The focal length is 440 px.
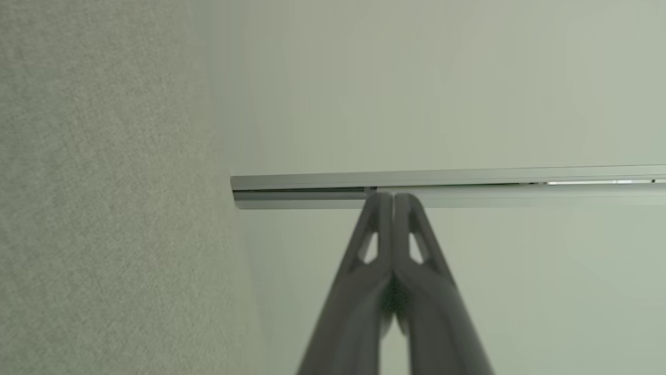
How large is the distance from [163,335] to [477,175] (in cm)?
52.9

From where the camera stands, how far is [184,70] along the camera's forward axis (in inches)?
12.93

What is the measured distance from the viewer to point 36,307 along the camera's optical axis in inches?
7.83

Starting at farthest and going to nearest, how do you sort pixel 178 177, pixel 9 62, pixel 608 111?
1. pixel 608 111
2. pixel 178 177
3. pixel 9 62

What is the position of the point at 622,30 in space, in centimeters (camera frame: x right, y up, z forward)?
(40.1, 21.9, 54.7)

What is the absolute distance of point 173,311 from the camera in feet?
0.976

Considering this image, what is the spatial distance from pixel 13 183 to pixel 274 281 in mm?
693

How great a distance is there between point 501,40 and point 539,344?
57.4 centimetres

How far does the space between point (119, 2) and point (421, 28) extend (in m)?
0.447

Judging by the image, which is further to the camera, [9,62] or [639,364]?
[639,364]

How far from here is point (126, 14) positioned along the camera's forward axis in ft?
0.864

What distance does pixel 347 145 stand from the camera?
711 millimetres

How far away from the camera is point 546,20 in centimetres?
57.1

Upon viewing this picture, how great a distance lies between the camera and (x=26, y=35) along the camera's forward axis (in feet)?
0.650

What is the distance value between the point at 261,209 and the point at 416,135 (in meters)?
0.306

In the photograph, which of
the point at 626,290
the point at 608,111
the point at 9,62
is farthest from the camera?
the point at 626,290

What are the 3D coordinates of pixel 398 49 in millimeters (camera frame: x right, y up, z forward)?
(96, 202, 631)

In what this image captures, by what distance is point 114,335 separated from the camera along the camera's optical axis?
24.3cm

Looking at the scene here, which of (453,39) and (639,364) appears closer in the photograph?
(453,39)

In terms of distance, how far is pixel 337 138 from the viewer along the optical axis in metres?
0.708

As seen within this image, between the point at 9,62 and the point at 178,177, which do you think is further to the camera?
the point at 178,177

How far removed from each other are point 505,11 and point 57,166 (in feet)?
1.860

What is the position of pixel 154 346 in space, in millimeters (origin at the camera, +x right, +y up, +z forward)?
(-103, -93, 275)
